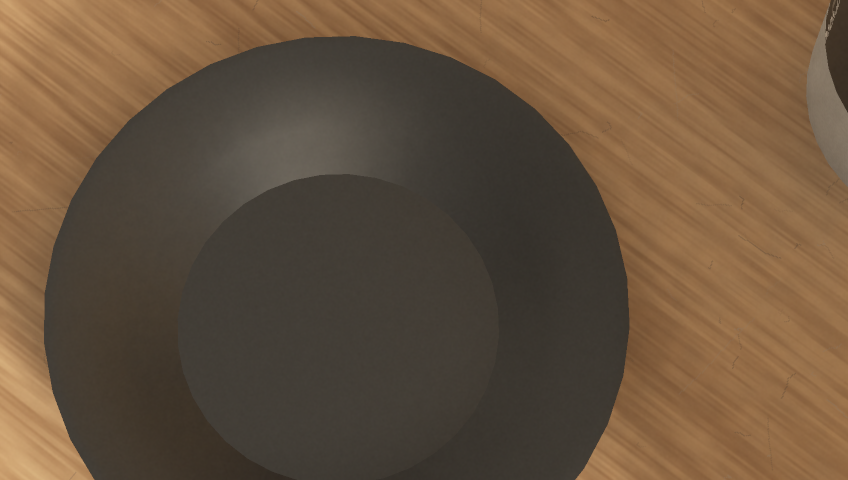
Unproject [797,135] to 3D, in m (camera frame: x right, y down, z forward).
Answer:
(0.100, -0.028, 0.802)

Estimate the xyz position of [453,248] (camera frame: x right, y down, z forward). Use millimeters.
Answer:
(8, 2, 788)

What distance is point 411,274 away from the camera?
0.786 m

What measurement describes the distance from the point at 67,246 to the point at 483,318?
0.358 feet

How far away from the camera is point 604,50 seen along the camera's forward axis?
0.809 m

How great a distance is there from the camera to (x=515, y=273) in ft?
2.569

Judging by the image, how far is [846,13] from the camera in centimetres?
73.2

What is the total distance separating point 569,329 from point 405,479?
5.7cm

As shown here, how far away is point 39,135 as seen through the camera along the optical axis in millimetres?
801

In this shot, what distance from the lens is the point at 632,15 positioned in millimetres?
812

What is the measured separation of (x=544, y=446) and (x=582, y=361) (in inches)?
0.95

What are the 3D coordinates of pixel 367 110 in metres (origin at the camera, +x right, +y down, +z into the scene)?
(-0.015, -0.034, 0.791)

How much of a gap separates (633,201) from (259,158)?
99mm

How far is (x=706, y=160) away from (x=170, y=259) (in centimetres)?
14.4

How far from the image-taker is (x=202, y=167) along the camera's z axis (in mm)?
787

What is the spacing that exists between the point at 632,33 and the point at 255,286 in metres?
0.123

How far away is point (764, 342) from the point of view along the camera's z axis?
785 mm

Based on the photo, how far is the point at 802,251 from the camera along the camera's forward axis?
2.600ft
